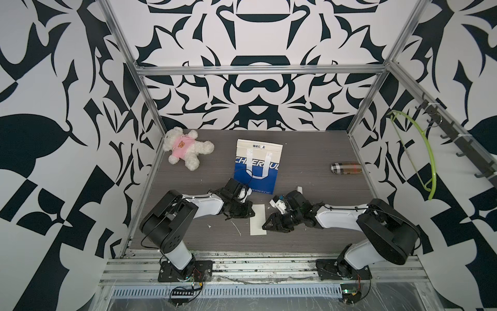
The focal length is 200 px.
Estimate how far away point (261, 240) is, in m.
0.830
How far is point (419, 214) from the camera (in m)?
0.695
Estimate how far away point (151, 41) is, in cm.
85.9
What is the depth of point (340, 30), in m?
0.831
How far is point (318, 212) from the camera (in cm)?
65.0
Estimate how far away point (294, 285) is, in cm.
72.5
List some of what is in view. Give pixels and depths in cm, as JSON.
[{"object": "green clothes hanger", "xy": [425, 186], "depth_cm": 71.2}, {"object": "black electronics board", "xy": [177, 292], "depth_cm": 73.6}]
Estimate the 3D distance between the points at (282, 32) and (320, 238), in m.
0.889
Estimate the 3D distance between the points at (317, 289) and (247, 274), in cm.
26.1
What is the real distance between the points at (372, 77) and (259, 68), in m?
0.580
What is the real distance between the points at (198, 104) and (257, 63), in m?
0.405
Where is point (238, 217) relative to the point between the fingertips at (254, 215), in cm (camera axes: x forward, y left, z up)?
-6.7, 7.1, 1.4
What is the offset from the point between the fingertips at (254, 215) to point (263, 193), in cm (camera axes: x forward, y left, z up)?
4.1, -4.3, 8.7
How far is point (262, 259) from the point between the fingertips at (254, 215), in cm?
18.0
